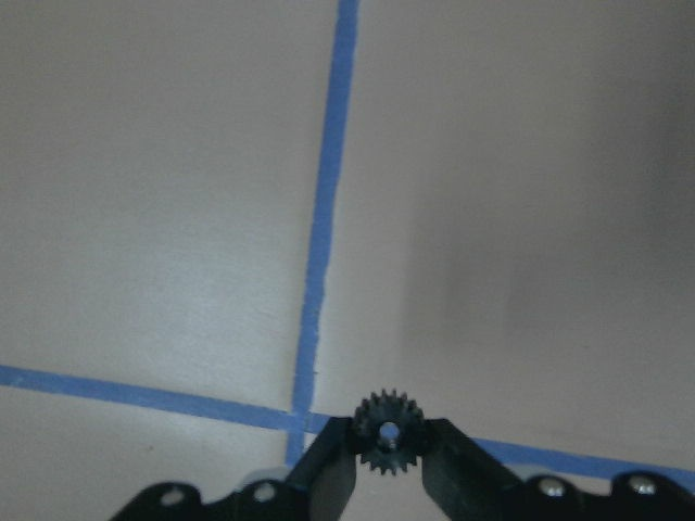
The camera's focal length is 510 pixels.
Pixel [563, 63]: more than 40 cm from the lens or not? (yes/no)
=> no
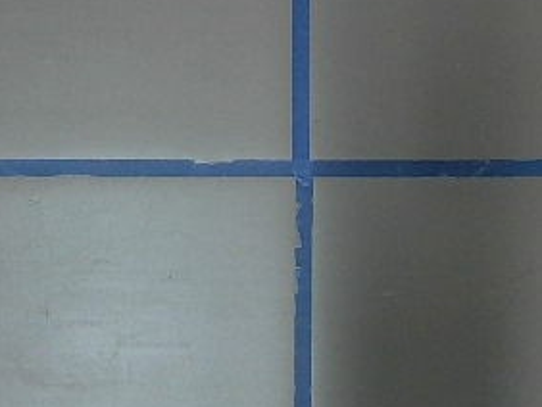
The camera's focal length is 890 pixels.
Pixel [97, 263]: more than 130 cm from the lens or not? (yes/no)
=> no
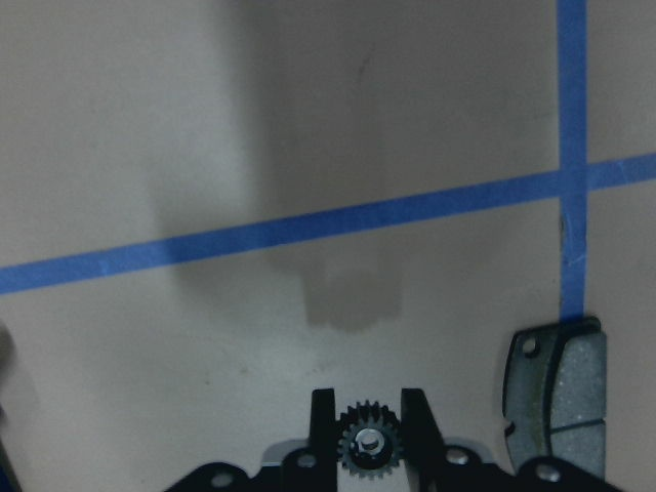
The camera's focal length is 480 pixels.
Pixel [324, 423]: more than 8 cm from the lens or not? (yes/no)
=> yes
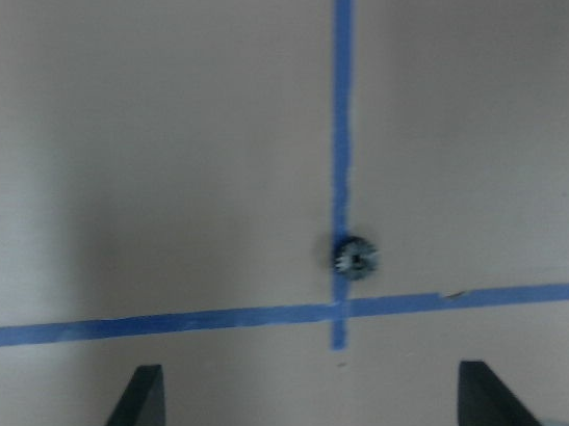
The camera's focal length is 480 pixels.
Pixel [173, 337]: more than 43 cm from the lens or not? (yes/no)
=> no
